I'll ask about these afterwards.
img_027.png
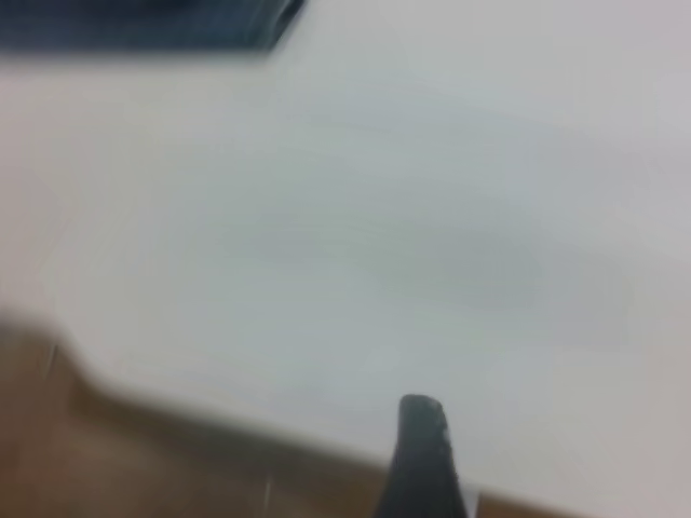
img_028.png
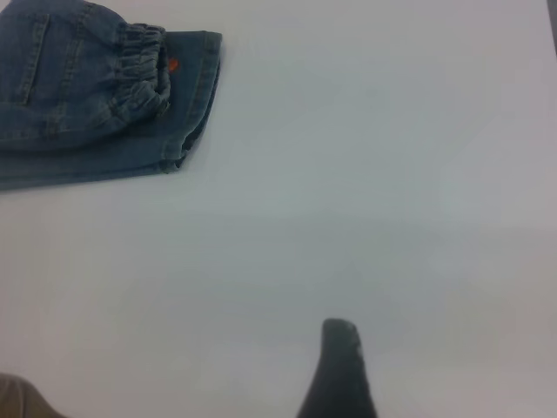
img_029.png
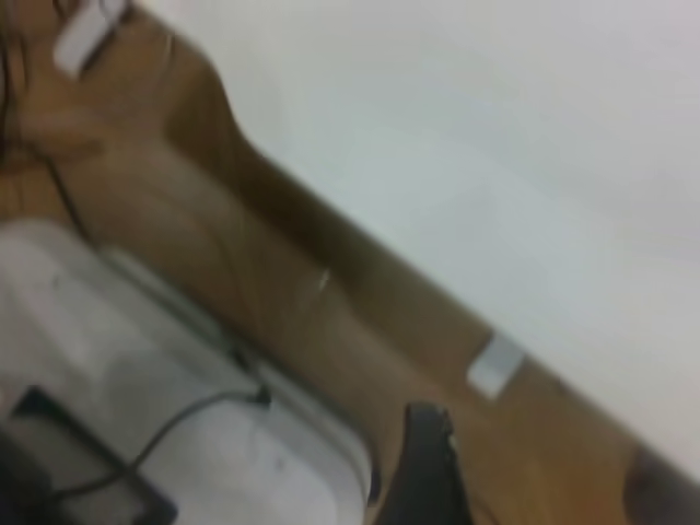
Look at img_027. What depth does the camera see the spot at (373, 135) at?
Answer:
approx. 0.445 m
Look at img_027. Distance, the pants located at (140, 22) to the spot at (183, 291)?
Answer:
approx. 0.215 m
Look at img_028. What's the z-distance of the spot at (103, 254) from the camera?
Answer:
approx. 0.476 m
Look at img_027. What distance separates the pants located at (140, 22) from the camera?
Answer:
approx. 0.489 m
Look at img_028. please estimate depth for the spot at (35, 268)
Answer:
approx. 0.476 m
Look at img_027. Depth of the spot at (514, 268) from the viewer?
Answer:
approx. 0.404 m
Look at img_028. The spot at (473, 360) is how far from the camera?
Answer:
approx. 0.394 m
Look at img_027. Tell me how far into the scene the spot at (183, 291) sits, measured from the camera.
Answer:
approx. 0.417 m
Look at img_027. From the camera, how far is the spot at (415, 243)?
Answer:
approx. 0.416 m
